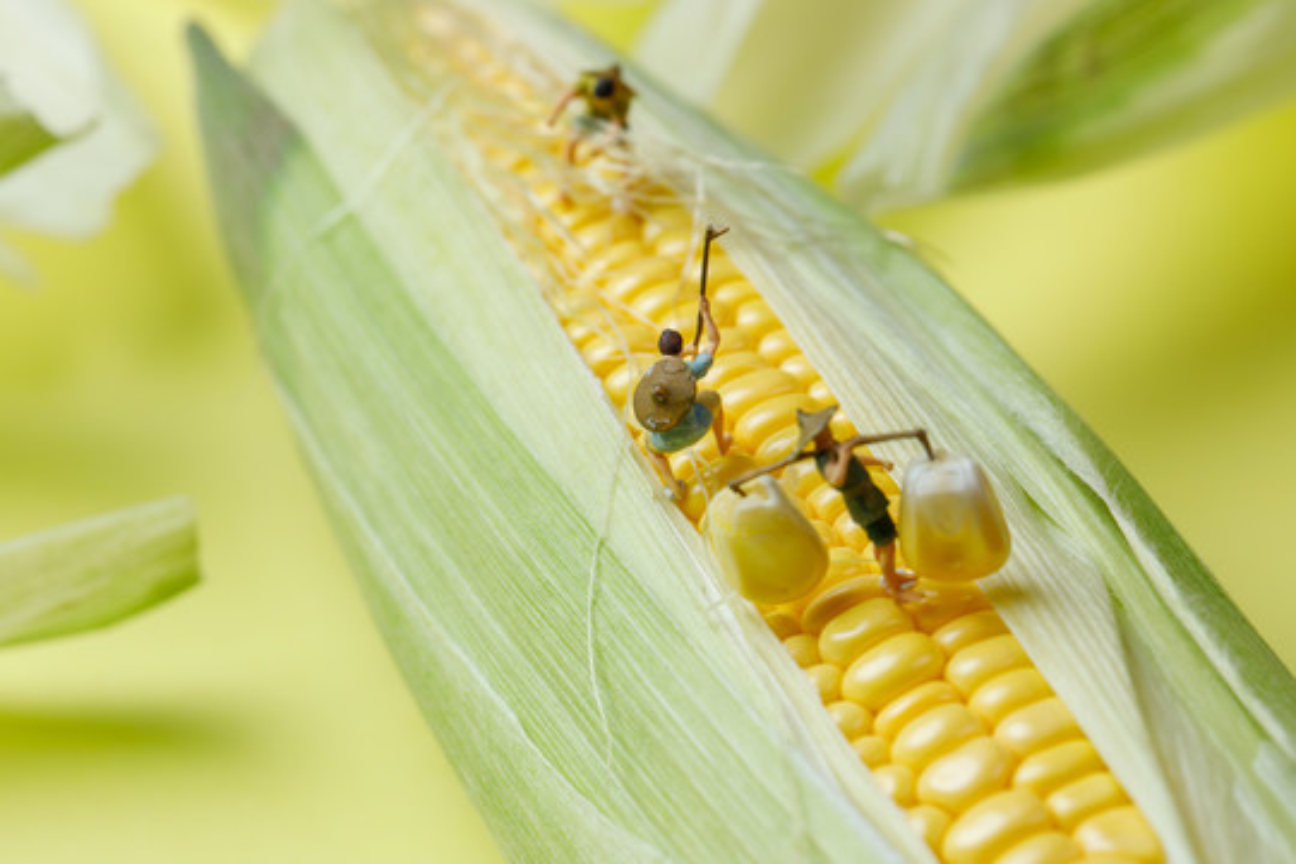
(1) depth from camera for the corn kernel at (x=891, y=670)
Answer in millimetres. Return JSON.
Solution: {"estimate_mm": 172}
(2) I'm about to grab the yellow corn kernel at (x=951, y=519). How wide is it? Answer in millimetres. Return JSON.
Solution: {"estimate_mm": 8}
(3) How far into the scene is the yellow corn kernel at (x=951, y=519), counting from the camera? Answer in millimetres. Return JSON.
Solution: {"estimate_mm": 167}
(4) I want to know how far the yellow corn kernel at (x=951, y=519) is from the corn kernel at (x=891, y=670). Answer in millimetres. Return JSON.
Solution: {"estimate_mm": 15}
